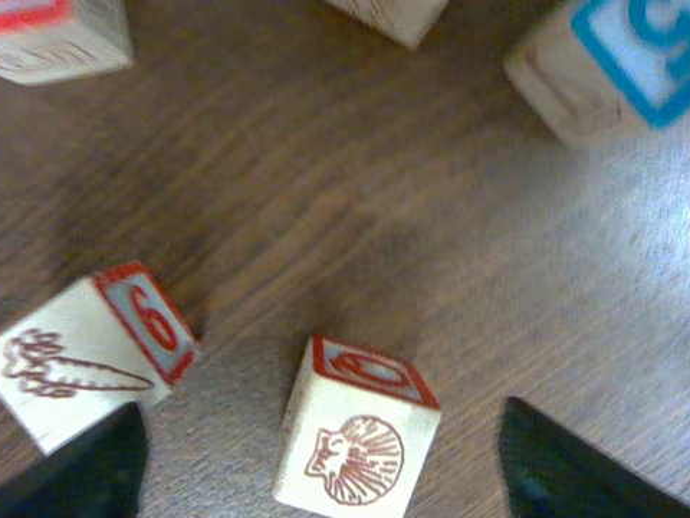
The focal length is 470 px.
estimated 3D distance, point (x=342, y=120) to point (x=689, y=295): 10.9 centimetres
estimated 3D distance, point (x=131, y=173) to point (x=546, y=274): 11.5 centimetres
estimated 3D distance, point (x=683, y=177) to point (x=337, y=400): 11.2 centimetres
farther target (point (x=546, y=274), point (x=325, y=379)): Point (x=546, y=274)
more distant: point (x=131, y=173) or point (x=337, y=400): Point (x=131, y=173)
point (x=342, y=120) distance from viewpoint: 12.2 centimetres
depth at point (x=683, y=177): 13.0 centimetres
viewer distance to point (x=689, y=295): 13.5 centimetres
